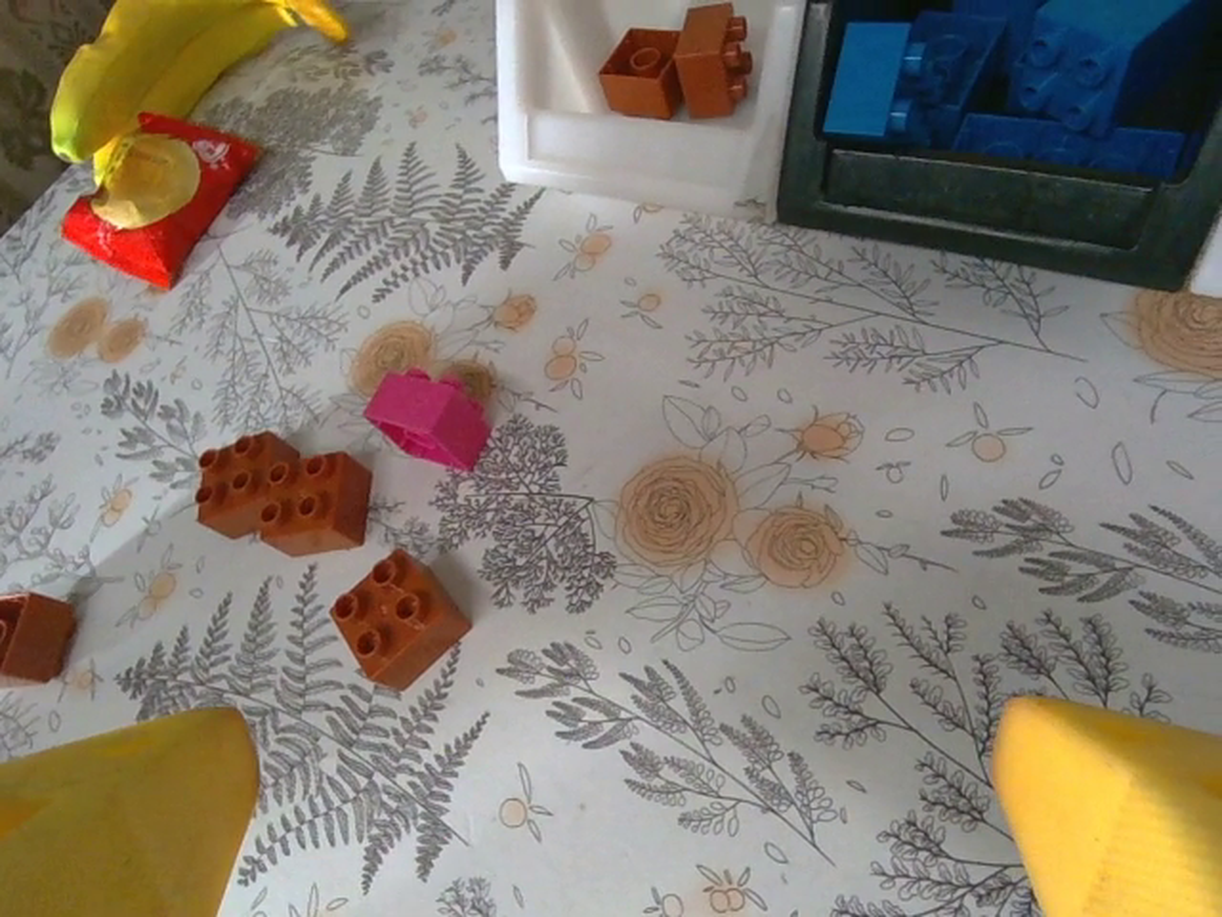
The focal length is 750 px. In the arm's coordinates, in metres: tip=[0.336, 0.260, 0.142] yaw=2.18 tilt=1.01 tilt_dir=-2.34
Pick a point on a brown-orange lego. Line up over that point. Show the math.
Brown-orange lego: at (401, 621)
Where the gripper would land: (763, 824)
Error right in the image ≈ -0.100 m
Error up in the image ≈ 0.059 m
Image right, in the arm's axes = (cos(yaw), sin(yaw)) = (cos(2.18), sin(2.18)) = (-0.572, 0.820)
Image up, in the arm's axes = (-sin(yaw), cos(yaw)) = (-0.820, -0.572)
Move = error right × image right + error up × image up = -0.100 × (-0.572, 0.820) + 0.059 × (-0.820, -0.572) = (0.009, -0.116) m
Goal = tip + move = (0.336, 0.260) + (0.009, -0.116) = (0.345, 0.144) m
Distance to move = √(0.009² + (-0.116)²) = 0.116 m
Lined up before the move (within 0.02 m)? 0.116 ≥ 0.02, so no
